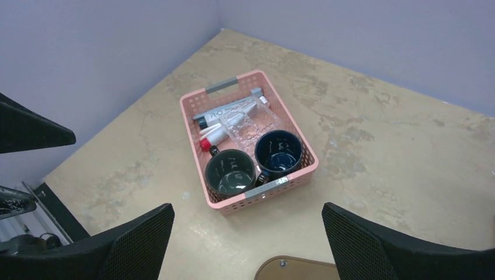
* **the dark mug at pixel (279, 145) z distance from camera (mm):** 518
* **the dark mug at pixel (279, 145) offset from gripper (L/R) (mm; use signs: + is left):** -62
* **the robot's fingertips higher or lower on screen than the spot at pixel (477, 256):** higher
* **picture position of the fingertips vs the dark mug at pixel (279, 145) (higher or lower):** lower
